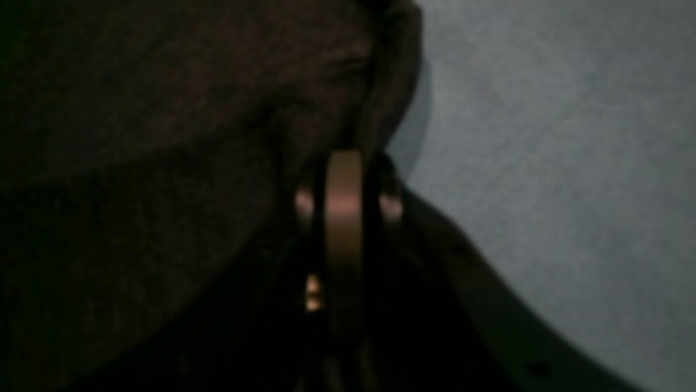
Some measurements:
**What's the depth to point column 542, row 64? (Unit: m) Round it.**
approximately 0.12 meters

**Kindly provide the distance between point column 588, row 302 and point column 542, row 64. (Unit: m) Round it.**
approximately 0.07 meters

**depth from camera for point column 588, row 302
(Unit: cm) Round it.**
approximately 11 centimeters

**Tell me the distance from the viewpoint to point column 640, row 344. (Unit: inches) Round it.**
approximately 4 inches

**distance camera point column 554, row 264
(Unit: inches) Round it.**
approximately 4 inches

